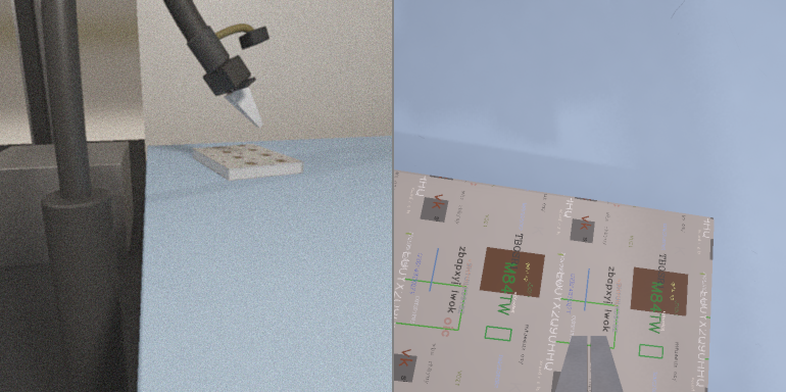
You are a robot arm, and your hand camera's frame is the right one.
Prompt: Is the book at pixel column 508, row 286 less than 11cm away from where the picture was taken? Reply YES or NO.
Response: NO

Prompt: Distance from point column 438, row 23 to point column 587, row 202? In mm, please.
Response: around 116mm

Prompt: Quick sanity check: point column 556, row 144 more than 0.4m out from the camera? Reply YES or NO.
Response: NO

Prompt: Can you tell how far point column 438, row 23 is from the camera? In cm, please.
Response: around 24.0cm

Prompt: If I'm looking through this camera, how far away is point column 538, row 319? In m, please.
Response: around 0.189m

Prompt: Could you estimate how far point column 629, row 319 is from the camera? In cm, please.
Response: around 19.4cm

